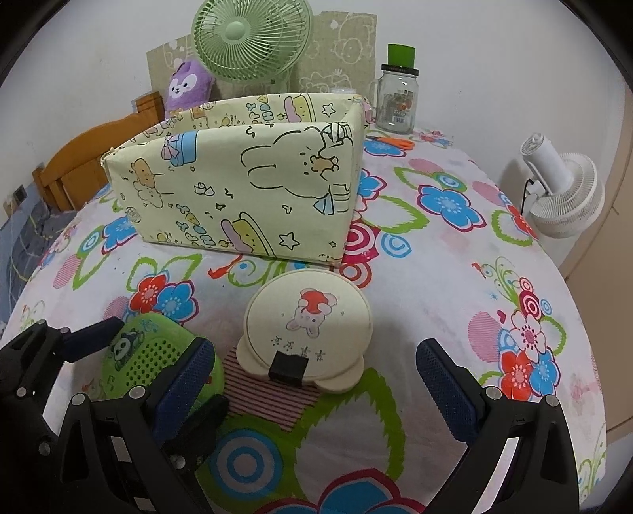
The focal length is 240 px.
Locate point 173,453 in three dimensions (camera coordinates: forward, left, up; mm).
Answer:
(63, 55, -72)

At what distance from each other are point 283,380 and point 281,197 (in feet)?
0.32

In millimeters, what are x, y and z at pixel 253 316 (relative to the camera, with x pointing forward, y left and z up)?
(136, 36, -26)

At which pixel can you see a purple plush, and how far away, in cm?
(188,89), 37.6 cm

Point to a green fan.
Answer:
(249, 40)

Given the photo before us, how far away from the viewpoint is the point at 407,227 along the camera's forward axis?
0.20 metres

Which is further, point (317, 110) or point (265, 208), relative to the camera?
point (317, 110)

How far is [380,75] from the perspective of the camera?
0.42m

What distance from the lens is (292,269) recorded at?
17.1 cm

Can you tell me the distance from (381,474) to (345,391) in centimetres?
4.9

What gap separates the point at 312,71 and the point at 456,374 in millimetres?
614

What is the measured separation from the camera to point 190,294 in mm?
158

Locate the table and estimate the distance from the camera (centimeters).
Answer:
(435, 277), 16.2 centimeters

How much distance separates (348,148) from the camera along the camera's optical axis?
105 millimetres

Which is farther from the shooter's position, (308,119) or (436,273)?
(308,119)

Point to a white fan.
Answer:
(562, 198)

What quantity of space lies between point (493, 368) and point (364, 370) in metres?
0.09

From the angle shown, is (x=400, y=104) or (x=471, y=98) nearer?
(x=400, y=104)

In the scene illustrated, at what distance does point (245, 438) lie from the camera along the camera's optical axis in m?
0.10

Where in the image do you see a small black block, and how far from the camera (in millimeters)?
[287,366], 116 millimeters

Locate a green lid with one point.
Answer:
(401, 57)

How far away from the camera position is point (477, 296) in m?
0.15

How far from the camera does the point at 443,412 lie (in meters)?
0.07
